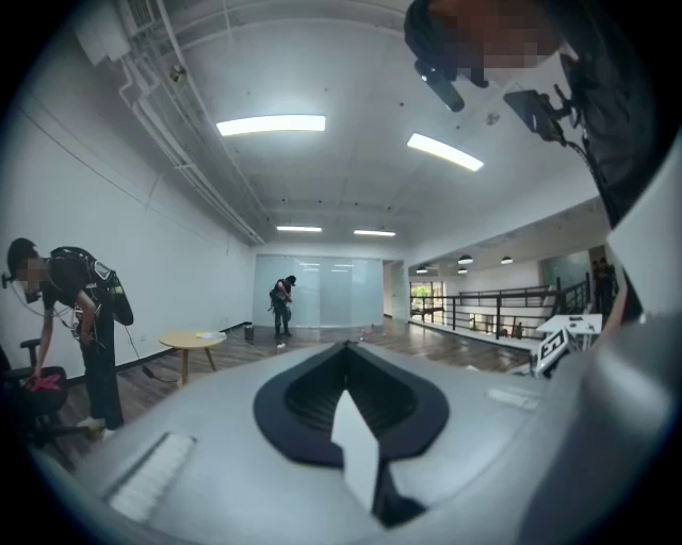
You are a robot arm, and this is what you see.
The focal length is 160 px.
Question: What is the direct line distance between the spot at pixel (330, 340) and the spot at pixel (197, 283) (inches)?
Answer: 113.7

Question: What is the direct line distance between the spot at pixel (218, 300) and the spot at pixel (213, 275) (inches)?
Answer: 23.1

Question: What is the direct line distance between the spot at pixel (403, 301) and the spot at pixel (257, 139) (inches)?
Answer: 223.7

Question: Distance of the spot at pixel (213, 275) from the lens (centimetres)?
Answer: 284.1

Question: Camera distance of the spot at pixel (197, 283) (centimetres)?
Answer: 235.5

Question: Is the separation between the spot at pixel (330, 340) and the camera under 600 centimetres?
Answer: yes

